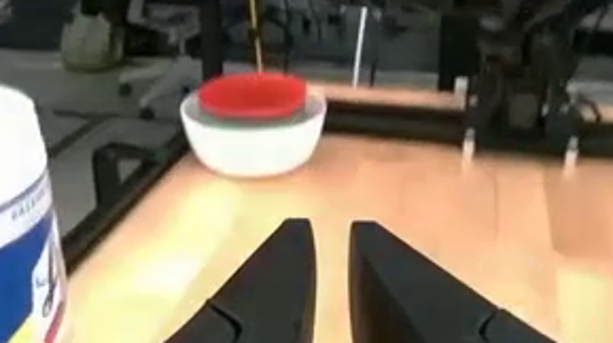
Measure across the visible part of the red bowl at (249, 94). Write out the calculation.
True span ≈ 11.9 cm
Edges: (198, 96), (306, 96)
Apparent span = 306 − 198 = 108 px
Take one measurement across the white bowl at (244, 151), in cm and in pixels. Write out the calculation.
True span ≈ 13.9 cm
Edges: (188, 136), (319, 133)
Apparent span = √((319 − 188)² + (136 − 133)²) = 131 px
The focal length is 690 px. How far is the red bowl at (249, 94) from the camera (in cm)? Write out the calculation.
Distance = focal length × true span ÷ apparent span = 690 × 11.9 ÷ 108 = 76.0 cm
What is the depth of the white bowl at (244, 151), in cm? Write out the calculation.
Distance = focal length × true span ÷ apparent span = 690 × 13.9 ÷ 131 = 73.2 cm
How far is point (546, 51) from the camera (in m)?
0.721
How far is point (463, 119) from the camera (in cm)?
81.0
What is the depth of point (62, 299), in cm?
36.1
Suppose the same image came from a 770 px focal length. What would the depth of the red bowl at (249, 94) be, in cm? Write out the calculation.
Distance = focal length × true span ÷ apparent span = 770 × 11.9 ÷ 108 = 84.8 cm
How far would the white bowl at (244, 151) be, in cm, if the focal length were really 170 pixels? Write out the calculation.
Distance = focal length × true span ÷ apparent span = 170 × 13.9 ÷ 131 = 18.0 cm
